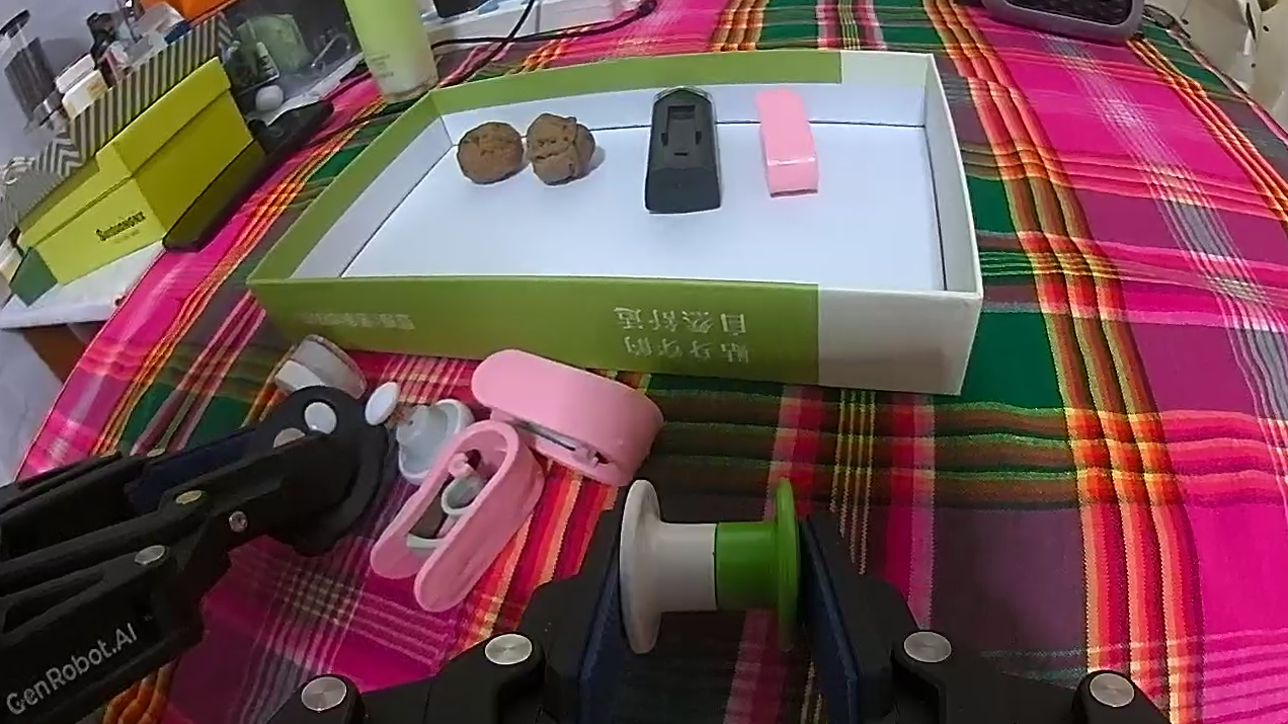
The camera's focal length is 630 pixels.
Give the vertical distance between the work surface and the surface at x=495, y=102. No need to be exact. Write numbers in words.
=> Twenty-four millimetres.
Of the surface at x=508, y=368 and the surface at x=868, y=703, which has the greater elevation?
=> The surface at x=868, y=703.
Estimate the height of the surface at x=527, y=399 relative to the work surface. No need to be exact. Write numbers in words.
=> Twenty-two millimetres.
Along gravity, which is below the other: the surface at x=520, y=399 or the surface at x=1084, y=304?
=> The surface at x=1084, y=304.
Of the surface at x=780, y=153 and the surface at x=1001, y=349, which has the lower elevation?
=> The surface at x=1001, y=349.
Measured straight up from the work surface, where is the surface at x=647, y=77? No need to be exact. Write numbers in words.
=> Twenty-eight millimetres.
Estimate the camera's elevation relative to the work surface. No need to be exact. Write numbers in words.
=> One hundred twenty-eight millimetres.
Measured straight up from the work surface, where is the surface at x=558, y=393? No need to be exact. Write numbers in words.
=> Twenty-two millimetres.
